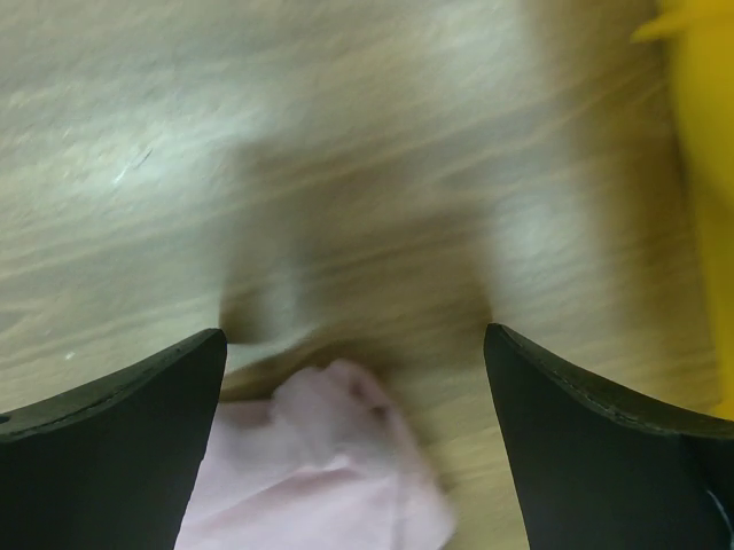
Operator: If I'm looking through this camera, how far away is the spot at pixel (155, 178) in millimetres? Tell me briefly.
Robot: Roughly 131 mm from the viewpoint.
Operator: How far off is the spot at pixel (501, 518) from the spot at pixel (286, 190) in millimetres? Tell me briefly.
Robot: Straight line: 161 mm.
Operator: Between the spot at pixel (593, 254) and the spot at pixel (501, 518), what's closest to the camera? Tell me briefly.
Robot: It looks like the spot at pixel (593, 254) is nearer.
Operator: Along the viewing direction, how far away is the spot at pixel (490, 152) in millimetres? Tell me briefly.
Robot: Estimated at 129 mm.
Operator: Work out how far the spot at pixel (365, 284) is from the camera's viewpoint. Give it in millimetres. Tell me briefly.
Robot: Estimated at 146 mm.
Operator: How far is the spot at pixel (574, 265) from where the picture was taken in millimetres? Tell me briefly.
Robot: Estimated at 144 mm.
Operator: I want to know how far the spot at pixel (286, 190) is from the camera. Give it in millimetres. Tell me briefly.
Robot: It's about 133 mm away.
